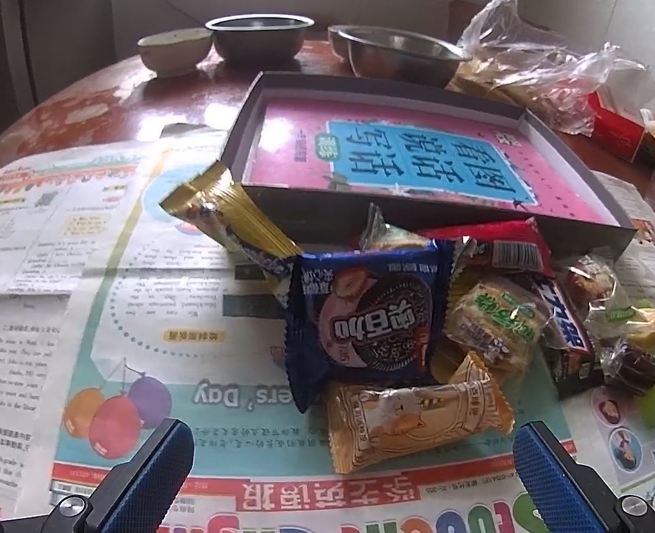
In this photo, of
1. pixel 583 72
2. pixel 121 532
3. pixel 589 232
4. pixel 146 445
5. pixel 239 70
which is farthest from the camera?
pixel 239 70

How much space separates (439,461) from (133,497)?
121mm

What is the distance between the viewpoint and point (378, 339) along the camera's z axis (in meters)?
0.15

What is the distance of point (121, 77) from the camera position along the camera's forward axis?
0.49m

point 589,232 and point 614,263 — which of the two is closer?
point 589,232

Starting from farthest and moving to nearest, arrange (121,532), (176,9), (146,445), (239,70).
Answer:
(176,9)
(239,70)
(146,445)
(121,532)

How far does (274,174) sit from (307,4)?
1.22 meters

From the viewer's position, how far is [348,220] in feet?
0.71

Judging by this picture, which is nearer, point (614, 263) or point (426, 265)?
point (426, 265)

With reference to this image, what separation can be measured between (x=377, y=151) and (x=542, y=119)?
327 millimetres

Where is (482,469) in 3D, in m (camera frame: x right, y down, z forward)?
(0.065, 0.085, 0.138)

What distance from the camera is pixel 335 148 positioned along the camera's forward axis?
30.2 centimetres

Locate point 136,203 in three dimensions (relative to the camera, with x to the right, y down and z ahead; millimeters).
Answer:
(-135, -47, 247)

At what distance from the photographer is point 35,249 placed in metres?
0.21

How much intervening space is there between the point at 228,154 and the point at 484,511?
9.40 inches

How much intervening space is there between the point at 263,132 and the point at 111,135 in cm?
17.1

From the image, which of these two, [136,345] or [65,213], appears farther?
[65,213]

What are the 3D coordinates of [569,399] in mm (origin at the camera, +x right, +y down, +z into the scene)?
(126, 67, 163)

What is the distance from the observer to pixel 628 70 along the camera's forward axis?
0.40 m

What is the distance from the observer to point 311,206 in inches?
8.18

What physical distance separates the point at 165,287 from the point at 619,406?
26.4 centimetres

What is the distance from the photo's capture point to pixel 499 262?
7.75 inches

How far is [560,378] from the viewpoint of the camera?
16.4 centimetres
